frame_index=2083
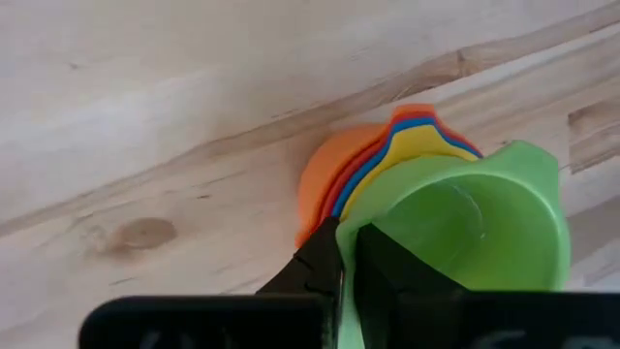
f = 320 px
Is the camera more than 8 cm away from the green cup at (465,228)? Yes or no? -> yes
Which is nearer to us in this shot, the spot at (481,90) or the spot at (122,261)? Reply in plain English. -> The spot at (122,261) is nearer.
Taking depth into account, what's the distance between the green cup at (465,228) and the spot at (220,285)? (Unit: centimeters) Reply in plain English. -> I'd say 12.7 cm.
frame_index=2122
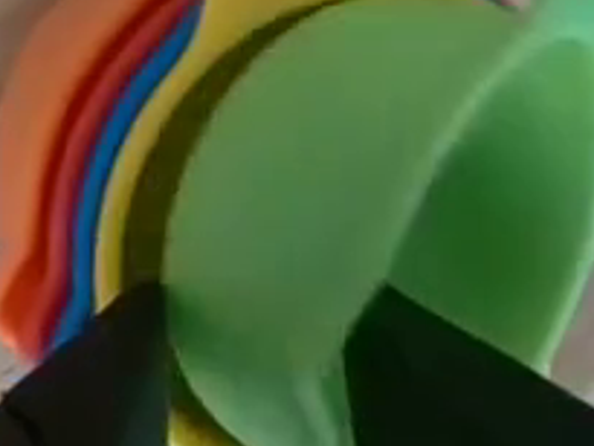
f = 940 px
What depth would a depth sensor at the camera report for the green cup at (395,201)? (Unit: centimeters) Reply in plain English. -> About 9.5 cm from the camera.
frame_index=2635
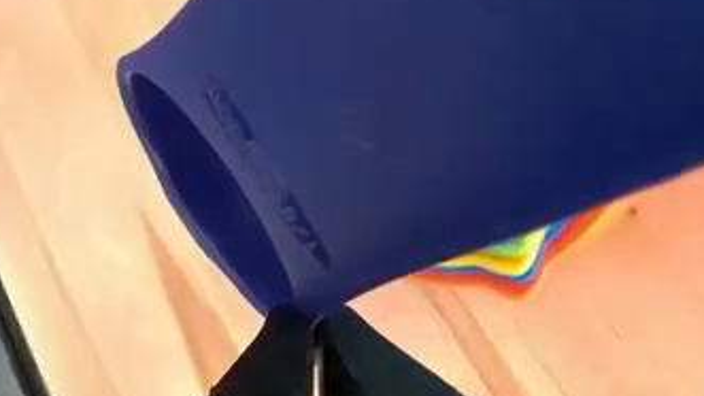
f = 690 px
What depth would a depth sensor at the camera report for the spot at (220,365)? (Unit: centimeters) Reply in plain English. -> Around 28.6 cm.
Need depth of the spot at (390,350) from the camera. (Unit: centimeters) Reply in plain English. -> It's about 8.8 cm away.
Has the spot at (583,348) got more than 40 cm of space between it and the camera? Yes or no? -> no
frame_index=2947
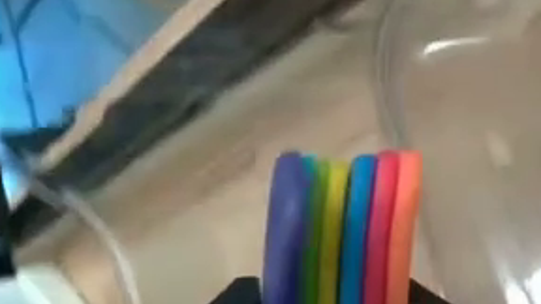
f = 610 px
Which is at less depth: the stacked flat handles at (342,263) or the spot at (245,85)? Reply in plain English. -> Closer: the stacked flat handles at (342,263)
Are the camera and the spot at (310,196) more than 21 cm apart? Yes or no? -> no
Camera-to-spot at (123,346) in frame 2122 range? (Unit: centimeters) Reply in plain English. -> It's about 8.5 cm away.
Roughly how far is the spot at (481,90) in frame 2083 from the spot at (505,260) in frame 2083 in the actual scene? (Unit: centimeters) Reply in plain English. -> Best guess: 10.4 cm.
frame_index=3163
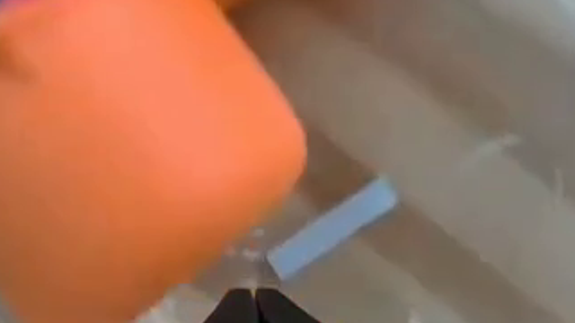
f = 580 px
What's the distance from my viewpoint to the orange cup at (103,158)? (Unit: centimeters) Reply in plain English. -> It's about 9.8 cm away.
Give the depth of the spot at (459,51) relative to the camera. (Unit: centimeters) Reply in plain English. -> It's roughly 18.1 cm from the lens.
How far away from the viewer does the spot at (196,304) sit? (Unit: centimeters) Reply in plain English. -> It's about 18.1 cm away.
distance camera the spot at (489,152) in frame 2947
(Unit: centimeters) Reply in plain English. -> 15.2 cm.
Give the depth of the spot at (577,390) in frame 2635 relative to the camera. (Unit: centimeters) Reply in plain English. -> 21.3 cm, roughly.
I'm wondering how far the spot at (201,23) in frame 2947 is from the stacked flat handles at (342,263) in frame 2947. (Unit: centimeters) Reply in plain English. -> I'd say 15.0 cm.
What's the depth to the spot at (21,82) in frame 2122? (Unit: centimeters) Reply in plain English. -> 14.9 cm from the camera.
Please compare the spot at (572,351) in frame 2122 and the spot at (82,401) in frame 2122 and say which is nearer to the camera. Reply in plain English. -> It's the spot at (82,401) in frame 2122.
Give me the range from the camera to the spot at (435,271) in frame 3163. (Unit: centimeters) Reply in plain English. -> Looks like 17.8 cm.
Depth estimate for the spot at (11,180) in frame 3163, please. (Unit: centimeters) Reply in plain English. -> It's 9.7 cm away.
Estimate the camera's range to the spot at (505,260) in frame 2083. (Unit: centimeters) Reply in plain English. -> I'd say 12.3 cm.
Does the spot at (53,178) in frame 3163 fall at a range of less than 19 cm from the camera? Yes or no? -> yes
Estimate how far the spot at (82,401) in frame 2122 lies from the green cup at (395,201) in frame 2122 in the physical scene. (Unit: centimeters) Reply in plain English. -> Roughly 3.8 cm in a straight line.
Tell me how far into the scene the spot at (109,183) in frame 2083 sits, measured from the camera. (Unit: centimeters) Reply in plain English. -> I'd say 14.6 cm.
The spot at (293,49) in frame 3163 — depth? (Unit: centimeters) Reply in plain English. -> I'd say 18.4 cm.
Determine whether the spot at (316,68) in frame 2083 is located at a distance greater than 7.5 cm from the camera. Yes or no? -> yes
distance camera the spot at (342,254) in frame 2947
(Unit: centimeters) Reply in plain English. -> Around 8.6 cm.
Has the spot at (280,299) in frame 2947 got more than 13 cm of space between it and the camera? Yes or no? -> no
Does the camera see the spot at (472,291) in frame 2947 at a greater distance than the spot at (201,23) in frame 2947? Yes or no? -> no
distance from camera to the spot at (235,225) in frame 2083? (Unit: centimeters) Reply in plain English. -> It's roughly 16.5 cm from the lens.
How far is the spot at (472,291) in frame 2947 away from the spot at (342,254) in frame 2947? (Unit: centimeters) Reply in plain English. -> Around 8.9 cm.
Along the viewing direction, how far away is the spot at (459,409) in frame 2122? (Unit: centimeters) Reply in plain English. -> 7.6 cm or so.
